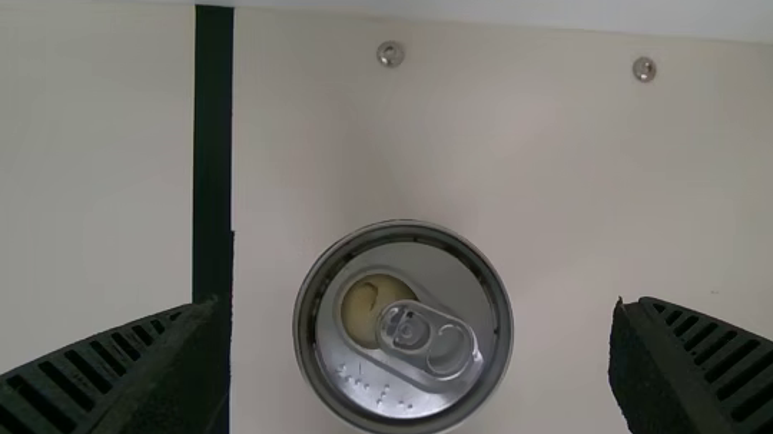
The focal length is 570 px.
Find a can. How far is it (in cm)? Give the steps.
Pixel: (402, 315)
Endpoints: (294, 329), (511, 329)
Span in pixels = 511 − 294 = 217 px
Real span ≈ 5.5 cm
Depth = focal length × real span / span in pixels = 570 × 5.5 / 217 = 14.4 cm
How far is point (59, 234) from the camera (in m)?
0.272
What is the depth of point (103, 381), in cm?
8.6
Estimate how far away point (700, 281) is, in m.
0.311
